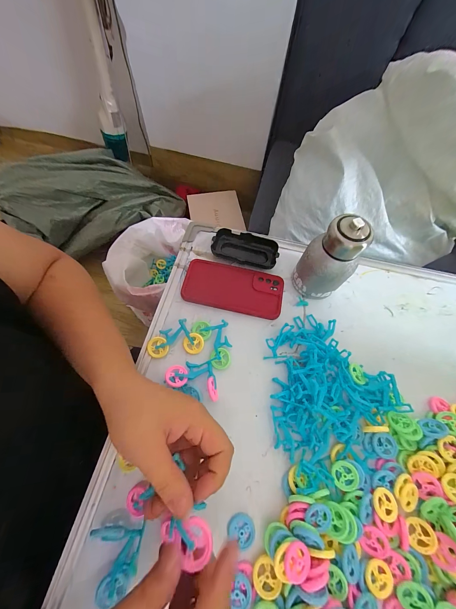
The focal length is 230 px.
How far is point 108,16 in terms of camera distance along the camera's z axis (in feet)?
2.160

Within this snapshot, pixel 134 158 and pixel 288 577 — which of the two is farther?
pixel 134 158

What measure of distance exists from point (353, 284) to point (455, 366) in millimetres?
187

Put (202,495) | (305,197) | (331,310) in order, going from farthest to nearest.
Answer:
(305,197), (331,310), (202,495)

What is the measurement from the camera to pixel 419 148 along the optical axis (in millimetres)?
477

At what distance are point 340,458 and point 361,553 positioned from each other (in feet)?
0.299

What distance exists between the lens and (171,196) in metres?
0.986

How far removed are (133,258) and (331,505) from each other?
22.70 inches

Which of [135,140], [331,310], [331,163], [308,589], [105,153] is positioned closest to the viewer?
[308,589]

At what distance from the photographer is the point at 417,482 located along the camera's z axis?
0.276 meters

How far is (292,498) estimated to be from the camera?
0.254 metres

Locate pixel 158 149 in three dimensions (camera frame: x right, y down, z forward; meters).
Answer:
(-0.297, -0.660, 0.972)

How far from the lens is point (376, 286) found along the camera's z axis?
0.397 meters

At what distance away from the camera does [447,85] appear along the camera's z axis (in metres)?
0.374

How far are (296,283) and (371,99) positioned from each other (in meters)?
0.616

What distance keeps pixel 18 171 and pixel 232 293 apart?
1081mm

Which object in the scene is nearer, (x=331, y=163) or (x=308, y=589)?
(x=308, y=589)

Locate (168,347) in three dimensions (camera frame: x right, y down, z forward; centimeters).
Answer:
(-8.5, 6.1, 32.7)

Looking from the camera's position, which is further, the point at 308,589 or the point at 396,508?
the point at 396,508

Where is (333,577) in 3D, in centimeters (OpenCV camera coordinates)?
(10.7, 27.7, 23.2)

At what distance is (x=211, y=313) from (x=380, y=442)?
0.284m

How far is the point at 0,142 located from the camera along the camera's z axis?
1.236 meters

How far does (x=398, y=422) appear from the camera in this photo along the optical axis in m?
0.296
